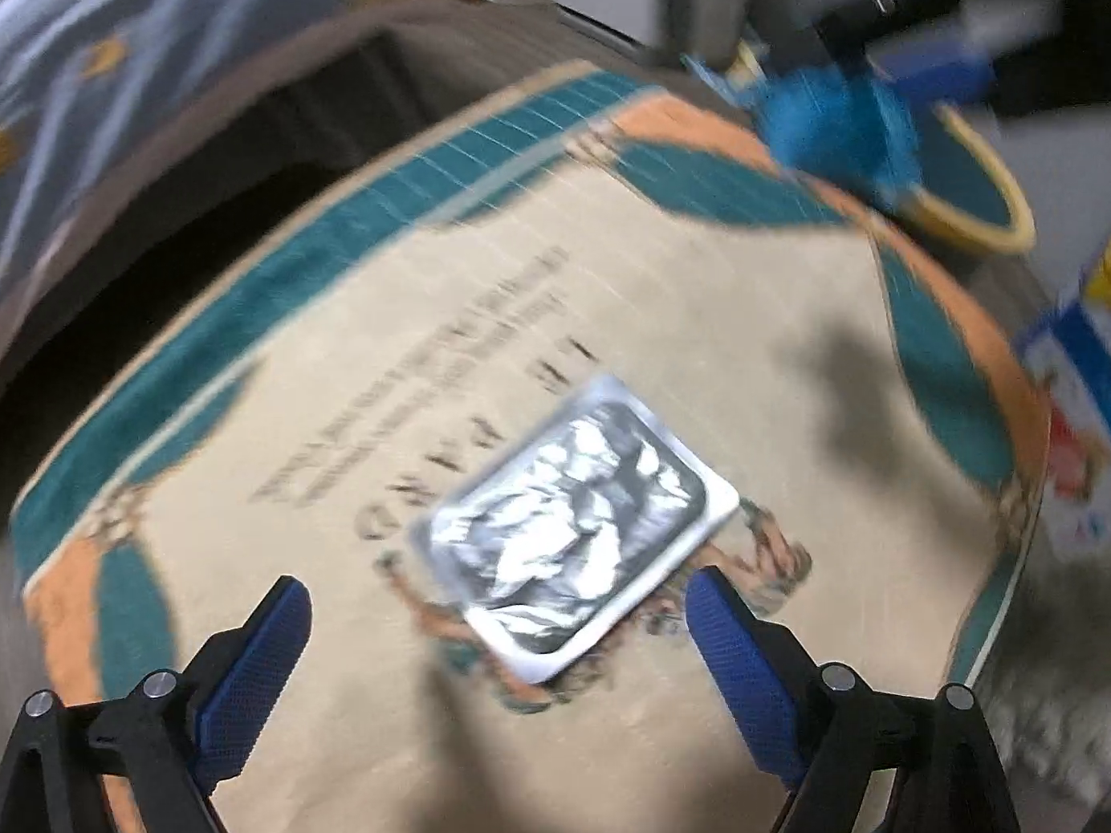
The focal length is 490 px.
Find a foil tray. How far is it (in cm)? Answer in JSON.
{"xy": [573, 527], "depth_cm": 15.7}
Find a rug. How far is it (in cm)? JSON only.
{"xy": [582, 226], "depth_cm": 21.7}
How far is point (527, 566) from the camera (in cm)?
15.5
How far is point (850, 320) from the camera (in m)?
0.183
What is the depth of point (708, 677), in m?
0.139
